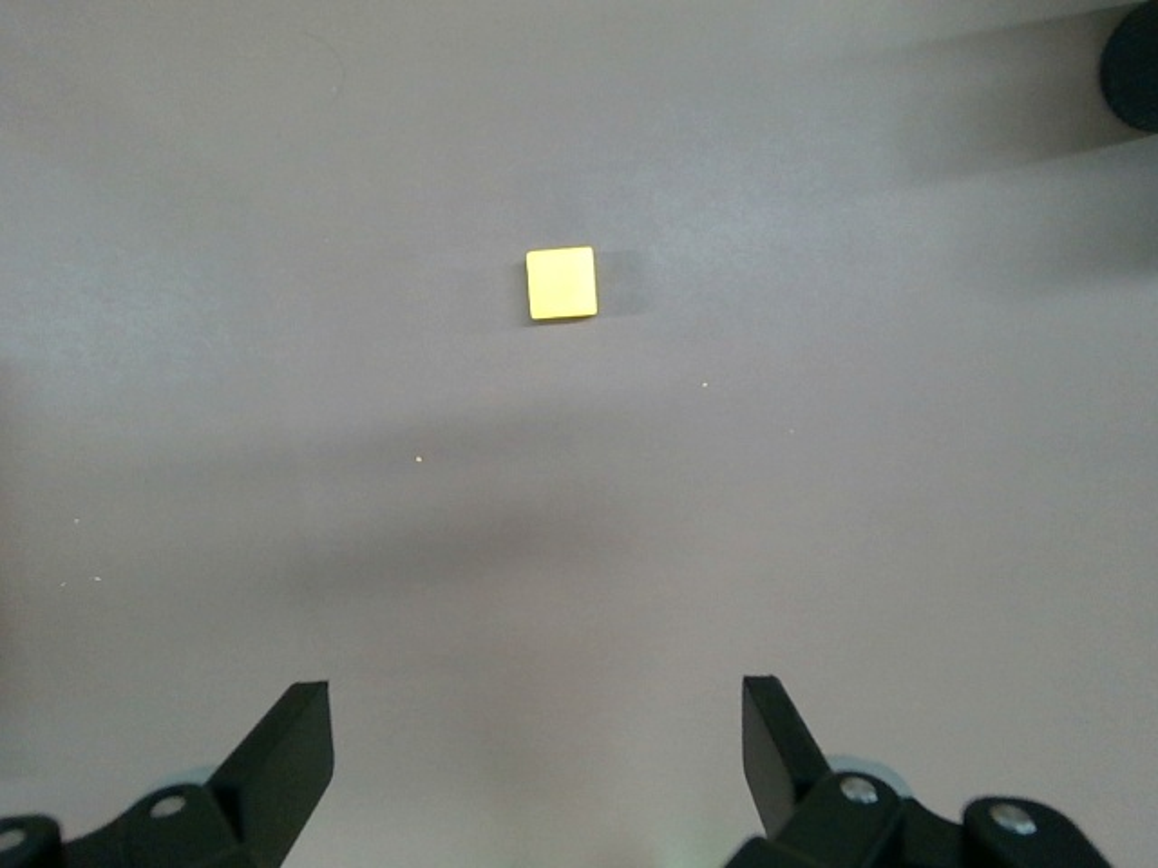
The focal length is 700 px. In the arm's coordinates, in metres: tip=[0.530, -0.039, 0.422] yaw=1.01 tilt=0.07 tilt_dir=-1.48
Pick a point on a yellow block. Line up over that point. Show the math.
Yellow block: pixel (561, 275)
Going straight down, the gripper lands at: (593, 428)
Offset right in the picture ~ -0.021 m
Offset up in the picture ~ 0.122 m
Picture right, in the arm's axes = (cos(yaw), sin(yaw)) = (cos(1.01), sin(1.01)) = (0.532, 0.847)
Picture up, in the arm's axes = (-sin(yaw), cos(yaw)) = (-0.847, 0.532)
Move = offset right * picture right + offset up * picture up = -0.021 * (0.532, 0.847) + 0.122 * (-0.847, 0.532) = (-0.115, 0.047) m
Goal = tip + move = (0.530, -0.039) + (-0.115, 0.047) = (0.415, 0.008) m
Distance to move = sqrt((-0.115)**2 + 0.047**2) = 0.124 m
Lined up already (within 0.02 m)? 0.124 >= 0.02, so no
